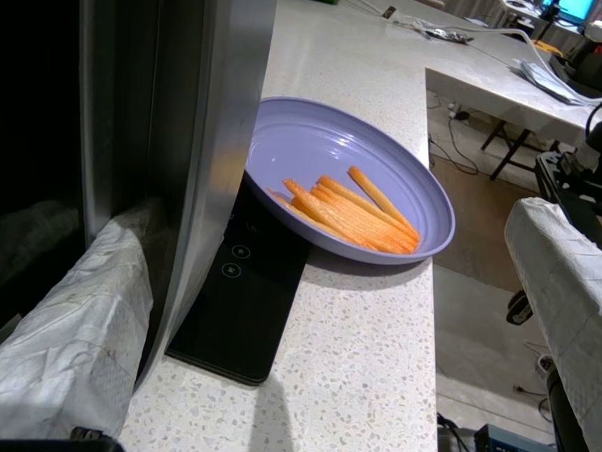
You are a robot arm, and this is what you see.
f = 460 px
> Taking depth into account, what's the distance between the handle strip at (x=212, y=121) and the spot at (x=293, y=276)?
21.6 cm
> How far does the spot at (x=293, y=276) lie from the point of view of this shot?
30.3 cm
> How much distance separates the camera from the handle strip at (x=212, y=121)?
9.5 cm
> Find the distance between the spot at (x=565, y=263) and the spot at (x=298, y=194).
26.0 cm
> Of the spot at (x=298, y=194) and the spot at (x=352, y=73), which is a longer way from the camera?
the spot at (x=352, y=73)
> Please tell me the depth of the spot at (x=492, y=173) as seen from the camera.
226.4 cm
